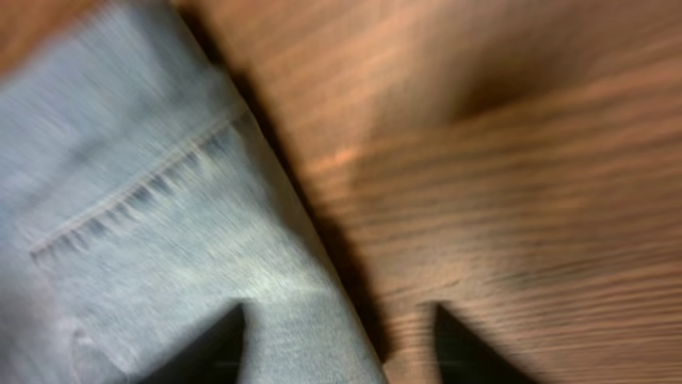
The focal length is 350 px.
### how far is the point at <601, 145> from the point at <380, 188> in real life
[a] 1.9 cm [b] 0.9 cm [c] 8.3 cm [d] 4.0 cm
c

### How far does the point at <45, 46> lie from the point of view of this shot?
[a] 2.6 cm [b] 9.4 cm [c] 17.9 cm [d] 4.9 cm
c

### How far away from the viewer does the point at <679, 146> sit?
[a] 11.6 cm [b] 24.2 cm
a

